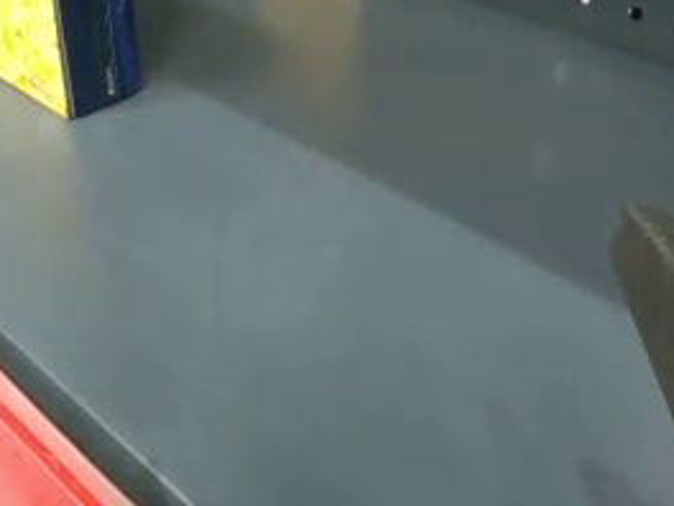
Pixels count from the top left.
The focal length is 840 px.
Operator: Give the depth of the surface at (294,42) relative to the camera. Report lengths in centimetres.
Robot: 38.7 centimetres.
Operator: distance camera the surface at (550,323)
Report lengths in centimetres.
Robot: 25.8 centimetres.
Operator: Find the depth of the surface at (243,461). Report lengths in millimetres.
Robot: 211 millimetres.
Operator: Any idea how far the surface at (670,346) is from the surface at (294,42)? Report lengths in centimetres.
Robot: 30.1 centimetres.
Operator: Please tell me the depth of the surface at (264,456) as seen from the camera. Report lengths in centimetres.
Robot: 21.3 centimetres.
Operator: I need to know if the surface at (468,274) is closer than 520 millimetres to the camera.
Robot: Yes.
